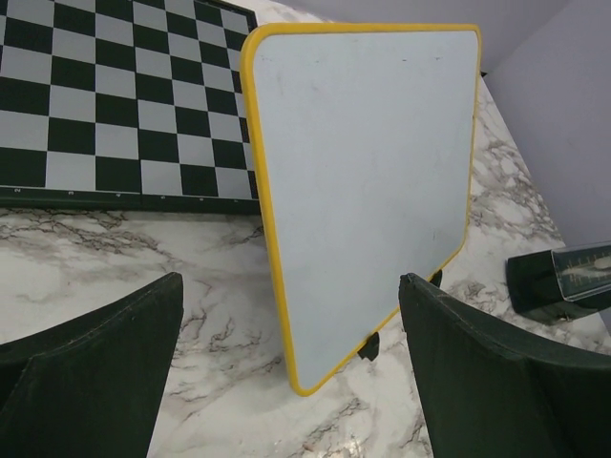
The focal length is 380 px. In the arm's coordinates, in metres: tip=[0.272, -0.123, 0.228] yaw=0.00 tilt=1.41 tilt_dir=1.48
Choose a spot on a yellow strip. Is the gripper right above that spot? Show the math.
Yellow strip: at (272, 29)
Spot straight below the gripper: (180, 365)
Offset right in the picture ≈ -0.018 m, ignoring height (the point only appears right of the landing spot because of the viewpoint)
Offset up in the picture ≈ 0.146 m
Picture right, in the arm's axes = (cos(yaw), sin(yaw)) = (cos(0.00), sin(0.00)) = (1.000, 0.000)
Picture up, in the arm's axes = (-sin(yaw), cos(yaw)) = (0.000, 1.000)
Move = offset right × picture right + offset up × picture up = -0.018 × (1.000, 0.000) + 0.146 × (0.000, 1.000) = (-0.018, 0.146) m
Goal = tip + move = (0.272, -0.123) + (-0.018, 0.146) = (0.254, 0.023) m
Distance to move = √((-0.018)² + 0.146²) = 0.147 m
Lined up (within 0.02 m)? 0.147 ≥ 0.02, so no
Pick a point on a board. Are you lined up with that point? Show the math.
Board: at (361, 109)
Spot straight below the gripper: (180, 365)
Offset right in the picture ≈ 0.073 m
Offset up in the picture ≈ 0.167 m
Picture right, in the arm's axes = (cos(yaw), sin(yaw)) = (cos(0.00), sin(0.00)) = (1.000, 0.000)
Picture up, in the arm's axes = (-sin(yaw), cos(yaw)) = (0.000, 1.000)
Move = offset right × picture right + offset up × picture up = 0.073 × (1.000, 0.000) + 0.167 × (0.000, 1.000) = (0.073, 0.167) m
Goal = tip + move = (0.272, -0.123) + (0.073, 0.167) = (0.345, 0.044) m
Distance to move = √(0.073² + 0.167²) = 0.182 m
Lined up (within 0.02 m)? 0.182 ≥ 0.02, so no
